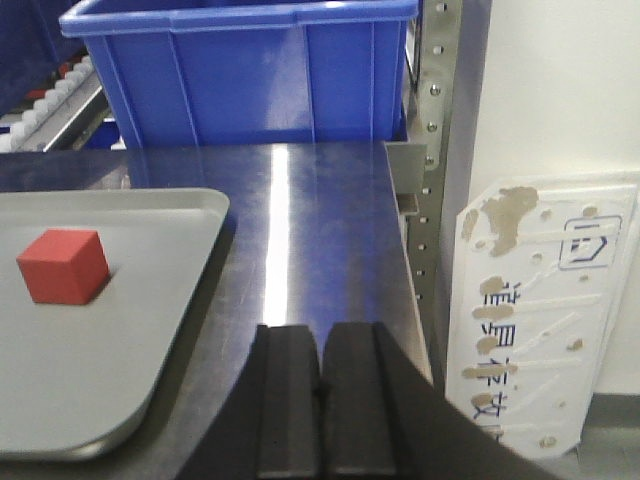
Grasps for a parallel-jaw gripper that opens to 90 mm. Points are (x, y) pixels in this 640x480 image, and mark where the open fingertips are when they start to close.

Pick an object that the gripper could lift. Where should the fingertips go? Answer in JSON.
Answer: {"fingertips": [[58, 315], [109, 251]]}

